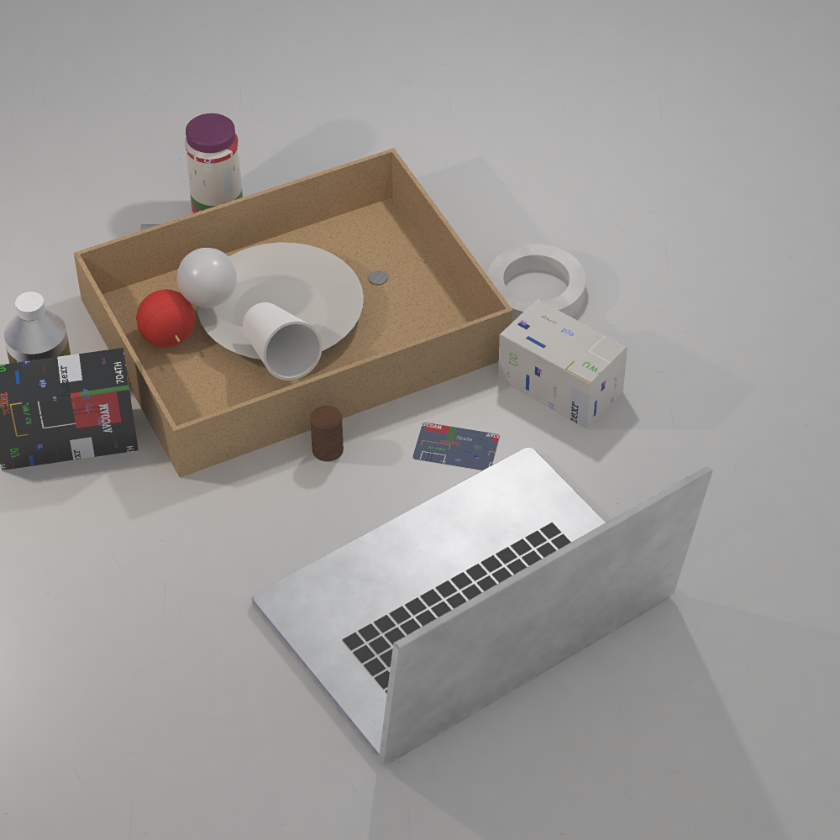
(1) What's the z-distance of the cup at x=282, y=341 from the camera (feet)?
Solution: 8.2 ft
(2) For the log: distance between the jar at x=212, y=161 and the cylinder at x=327, y=433 (feet)?
Solution: 1.3 ft
(3) Please verify whether the lens is less than 4 ft from the cylinder at x=327, y=433. Write 1 for yes and 0 for no.
Solution: 0
(4) Quick check: how far is the cup at x=282, y=341 from the coin at x=378, y=277 (feet)?
Solution: 0.5 ft
(5) What's the camera's distance to the jar at x=212, y=161 (feet)?
Solution: 8.5 ft
